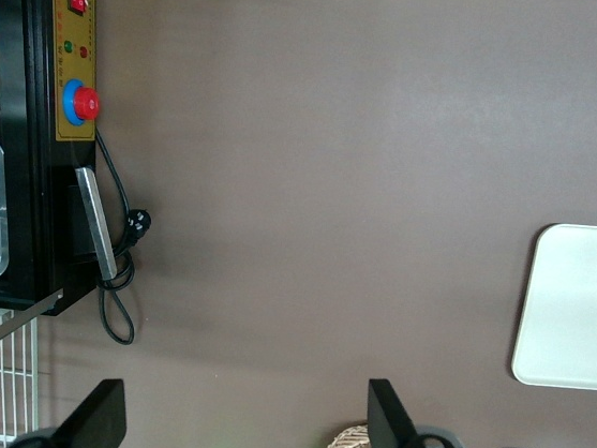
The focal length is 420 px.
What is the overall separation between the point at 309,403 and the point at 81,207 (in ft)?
1.45

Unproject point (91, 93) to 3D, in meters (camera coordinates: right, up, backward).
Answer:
(-0.255, 0.160, -0.509)

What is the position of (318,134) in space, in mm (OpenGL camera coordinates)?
(27, 122, -572)

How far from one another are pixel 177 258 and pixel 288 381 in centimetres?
25.7

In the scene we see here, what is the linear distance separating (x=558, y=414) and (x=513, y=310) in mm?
190

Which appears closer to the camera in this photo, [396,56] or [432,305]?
[396,56]

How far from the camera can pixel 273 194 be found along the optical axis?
589 mm

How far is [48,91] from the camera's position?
1.490ft

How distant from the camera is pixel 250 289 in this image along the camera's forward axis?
2.029ft

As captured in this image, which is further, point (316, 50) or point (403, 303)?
point (403, 303)

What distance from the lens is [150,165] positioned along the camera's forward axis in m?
0.59

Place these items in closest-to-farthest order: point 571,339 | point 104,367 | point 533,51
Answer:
1. point 533,51
2. point 571,339
3. point 104,367

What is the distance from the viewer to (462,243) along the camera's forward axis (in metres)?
0.59

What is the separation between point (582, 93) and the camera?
0.55 m

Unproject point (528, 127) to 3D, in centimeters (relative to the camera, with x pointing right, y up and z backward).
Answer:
(30.7, 12.9, -56.2)

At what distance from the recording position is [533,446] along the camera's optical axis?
2.221 feet

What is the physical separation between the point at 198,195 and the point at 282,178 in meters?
0.12

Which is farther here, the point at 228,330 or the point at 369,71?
the point at 228,330

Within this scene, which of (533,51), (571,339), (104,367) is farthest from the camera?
(104,367)

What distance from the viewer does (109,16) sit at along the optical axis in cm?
54.9

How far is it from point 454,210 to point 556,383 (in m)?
0.31

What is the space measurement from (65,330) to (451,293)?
1.967 ft

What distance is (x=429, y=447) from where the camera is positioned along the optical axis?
9.2 centimetres
